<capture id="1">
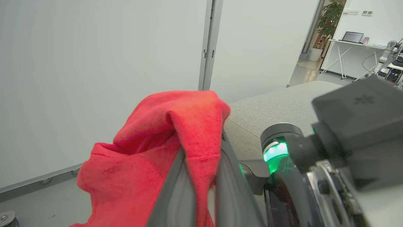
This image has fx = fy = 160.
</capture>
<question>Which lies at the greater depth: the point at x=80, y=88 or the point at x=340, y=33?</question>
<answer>point at x=340, y=33</answer>
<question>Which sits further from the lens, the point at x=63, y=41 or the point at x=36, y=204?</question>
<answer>point at x=36, y=204</answer>
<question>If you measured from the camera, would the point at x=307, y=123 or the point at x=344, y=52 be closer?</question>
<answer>point at x=307, y=123</answer>
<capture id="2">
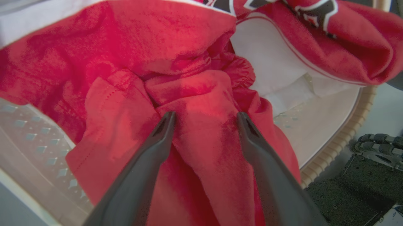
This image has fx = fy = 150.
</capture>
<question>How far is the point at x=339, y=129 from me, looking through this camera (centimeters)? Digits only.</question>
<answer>12.2</answer>
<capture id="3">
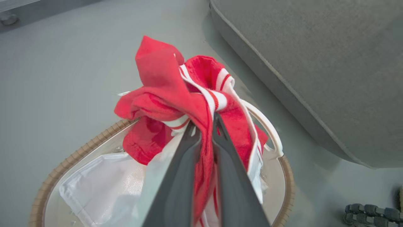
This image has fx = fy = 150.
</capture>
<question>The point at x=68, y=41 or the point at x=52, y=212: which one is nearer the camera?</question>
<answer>point at x=52, y=212</answer>
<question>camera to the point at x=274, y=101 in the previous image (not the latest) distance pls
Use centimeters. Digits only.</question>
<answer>18.5</answer>
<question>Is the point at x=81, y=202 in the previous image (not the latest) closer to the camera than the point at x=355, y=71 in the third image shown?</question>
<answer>yes</answer>
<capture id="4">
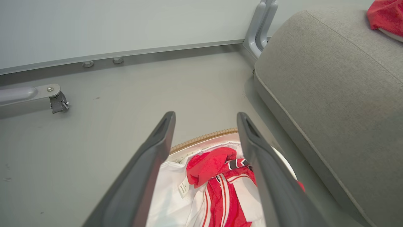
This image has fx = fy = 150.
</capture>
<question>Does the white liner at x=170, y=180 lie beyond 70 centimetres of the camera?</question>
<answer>no</answer>
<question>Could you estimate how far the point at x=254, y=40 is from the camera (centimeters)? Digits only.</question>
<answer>70.2</answer>
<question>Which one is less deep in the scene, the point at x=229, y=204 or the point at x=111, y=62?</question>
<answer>point at x=229, y=204</answer>
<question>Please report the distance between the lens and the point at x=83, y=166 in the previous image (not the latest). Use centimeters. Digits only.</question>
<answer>20.2</answer>
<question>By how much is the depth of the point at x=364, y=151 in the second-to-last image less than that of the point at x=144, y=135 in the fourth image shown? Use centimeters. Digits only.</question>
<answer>20.6</answer>
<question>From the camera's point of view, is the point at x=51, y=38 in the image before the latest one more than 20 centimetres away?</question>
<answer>yes</answer>
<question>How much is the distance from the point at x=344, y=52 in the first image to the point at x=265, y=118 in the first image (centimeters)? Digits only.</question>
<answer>379.9</answer>
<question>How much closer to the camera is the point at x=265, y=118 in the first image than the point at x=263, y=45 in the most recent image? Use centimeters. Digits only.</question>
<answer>19.0</answer>
